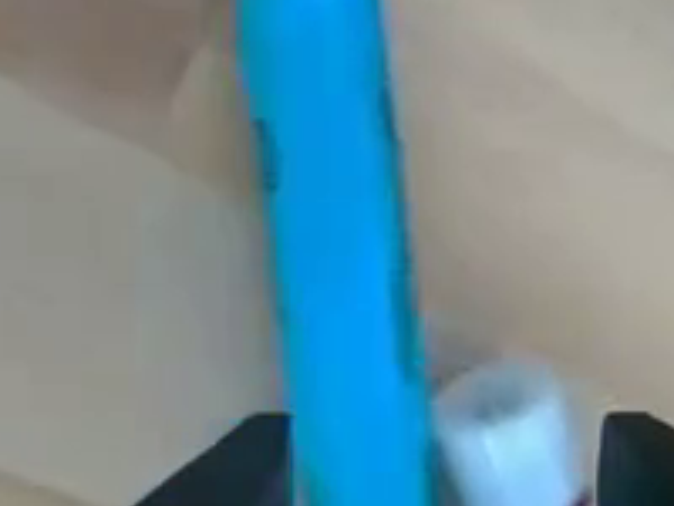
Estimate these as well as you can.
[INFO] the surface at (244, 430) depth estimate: 10 cm
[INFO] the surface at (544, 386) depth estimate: 15 cm
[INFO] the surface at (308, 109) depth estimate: 12 cm
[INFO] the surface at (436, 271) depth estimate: 15 cm
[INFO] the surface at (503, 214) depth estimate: 15 cm
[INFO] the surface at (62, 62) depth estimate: 13 cm
